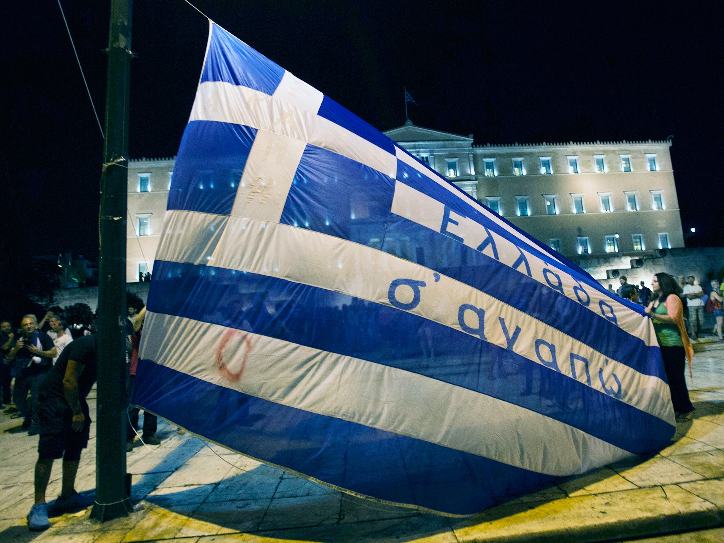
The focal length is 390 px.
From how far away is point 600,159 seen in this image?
133 feet

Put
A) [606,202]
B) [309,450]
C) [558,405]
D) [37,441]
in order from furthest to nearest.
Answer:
[606,202]
[37,441]
[558,405]
[309,450]

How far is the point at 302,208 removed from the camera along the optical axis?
314 cm

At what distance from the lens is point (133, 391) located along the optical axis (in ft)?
9.93

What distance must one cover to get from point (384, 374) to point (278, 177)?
5.75 ft

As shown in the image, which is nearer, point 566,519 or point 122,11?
point 566,519

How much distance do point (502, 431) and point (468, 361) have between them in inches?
22.4

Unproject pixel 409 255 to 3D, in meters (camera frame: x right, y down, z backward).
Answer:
(0.40, -0.13, -3.29)

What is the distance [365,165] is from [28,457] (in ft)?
18.1

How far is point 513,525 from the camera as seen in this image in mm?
2779

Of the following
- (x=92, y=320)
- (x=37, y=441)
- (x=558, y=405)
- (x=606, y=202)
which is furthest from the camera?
(x=606, y=202)

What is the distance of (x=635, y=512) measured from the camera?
9.25 ft

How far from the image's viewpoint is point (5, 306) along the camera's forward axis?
60.2 feet

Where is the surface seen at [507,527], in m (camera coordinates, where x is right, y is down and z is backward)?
(1.02, 1.80, -2.76)

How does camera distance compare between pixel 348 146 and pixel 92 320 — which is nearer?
pixel 348 146

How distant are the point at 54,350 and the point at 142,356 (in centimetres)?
414

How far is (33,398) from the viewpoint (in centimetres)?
557

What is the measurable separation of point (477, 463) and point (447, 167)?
38308 mm

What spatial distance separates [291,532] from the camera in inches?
114

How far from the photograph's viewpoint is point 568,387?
3391 millimetres

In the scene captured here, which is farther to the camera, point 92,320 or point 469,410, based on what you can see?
point 92,320

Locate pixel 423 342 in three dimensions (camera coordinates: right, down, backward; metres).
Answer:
(0.48, 0.56, -3.10)

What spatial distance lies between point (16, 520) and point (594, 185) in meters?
46.6
